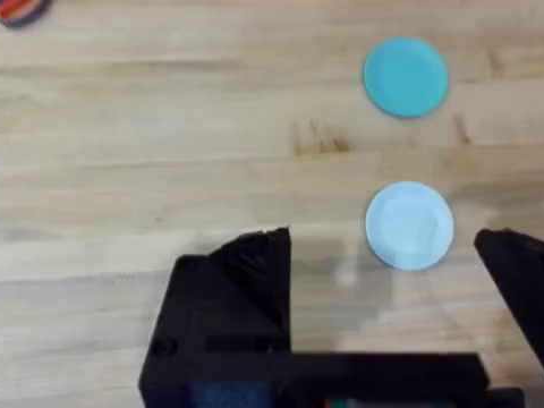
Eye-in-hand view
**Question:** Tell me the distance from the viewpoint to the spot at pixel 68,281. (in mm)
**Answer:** 511 mm

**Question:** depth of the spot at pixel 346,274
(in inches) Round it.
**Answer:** 20 in

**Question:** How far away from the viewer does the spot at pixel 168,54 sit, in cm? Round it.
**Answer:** 55 cm

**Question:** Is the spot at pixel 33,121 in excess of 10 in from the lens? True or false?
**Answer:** true

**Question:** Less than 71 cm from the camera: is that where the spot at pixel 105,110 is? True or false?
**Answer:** true

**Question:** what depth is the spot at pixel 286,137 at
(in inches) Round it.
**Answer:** 21 in

